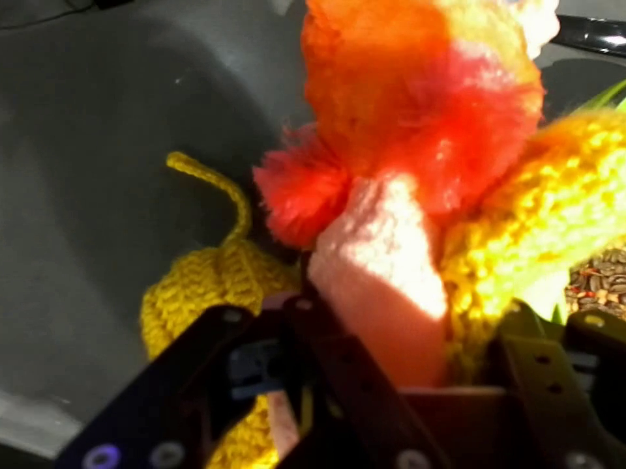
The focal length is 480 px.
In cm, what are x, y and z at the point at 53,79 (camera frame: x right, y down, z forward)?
(-15.1, -9.0, 27.3)

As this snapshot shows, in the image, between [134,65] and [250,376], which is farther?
[134,65]

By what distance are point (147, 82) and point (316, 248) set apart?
0.191 meters

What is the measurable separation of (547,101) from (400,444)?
0.300 m

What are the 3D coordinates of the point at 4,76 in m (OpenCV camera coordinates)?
(-0.178, -0.091, 0.270)

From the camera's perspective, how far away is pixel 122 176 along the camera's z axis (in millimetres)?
280

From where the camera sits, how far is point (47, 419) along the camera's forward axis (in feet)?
0.920

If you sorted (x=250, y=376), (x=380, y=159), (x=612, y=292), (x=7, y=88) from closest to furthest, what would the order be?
(x=250, y=376)
(x=380, y=159)
(x=7, y=88)
(x=612, y=292)

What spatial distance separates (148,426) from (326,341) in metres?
0.039

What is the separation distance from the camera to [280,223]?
15.3 centimetres

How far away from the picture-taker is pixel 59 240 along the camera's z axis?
0.909ft

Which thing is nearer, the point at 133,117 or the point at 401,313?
the point at 401,313

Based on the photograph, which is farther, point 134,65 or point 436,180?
point 134,65

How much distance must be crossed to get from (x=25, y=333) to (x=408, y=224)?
0.828 feet

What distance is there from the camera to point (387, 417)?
0.079 metres

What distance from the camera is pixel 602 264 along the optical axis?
0.982 feet

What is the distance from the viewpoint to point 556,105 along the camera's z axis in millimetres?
314

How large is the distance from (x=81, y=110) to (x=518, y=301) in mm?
256

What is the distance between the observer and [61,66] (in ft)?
0.898

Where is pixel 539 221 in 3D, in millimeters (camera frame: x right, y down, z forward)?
(56, -3, 121)

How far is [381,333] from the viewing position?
0.404ft

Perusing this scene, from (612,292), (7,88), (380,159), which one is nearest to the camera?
(380,159)

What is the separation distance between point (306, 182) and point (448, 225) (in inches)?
1.75
